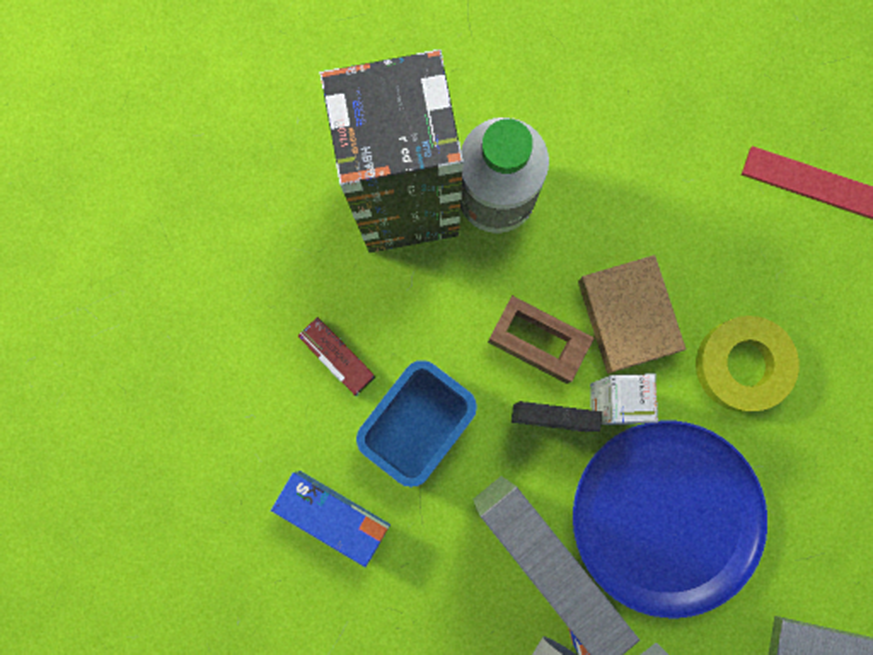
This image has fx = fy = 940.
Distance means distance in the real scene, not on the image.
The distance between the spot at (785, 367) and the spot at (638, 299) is 10.9 cm.
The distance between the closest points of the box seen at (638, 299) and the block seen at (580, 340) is 0.5 cm.
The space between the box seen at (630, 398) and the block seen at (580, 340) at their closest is 1.4 cm.
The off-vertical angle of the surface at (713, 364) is 89 degrees.
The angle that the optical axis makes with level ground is 83 degrees.
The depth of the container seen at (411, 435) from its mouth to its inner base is 3.6 cm.
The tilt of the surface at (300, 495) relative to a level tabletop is 0 degrees.
